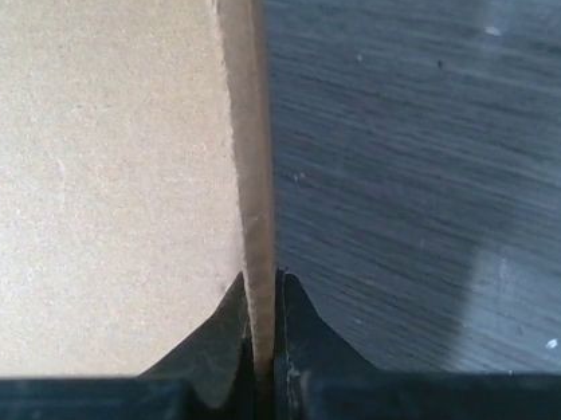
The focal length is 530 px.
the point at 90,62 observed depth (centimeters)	13.3
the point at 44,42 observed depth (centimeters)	13.4
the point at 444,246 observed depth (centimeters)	16.4
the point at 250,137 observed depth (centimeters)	8.1
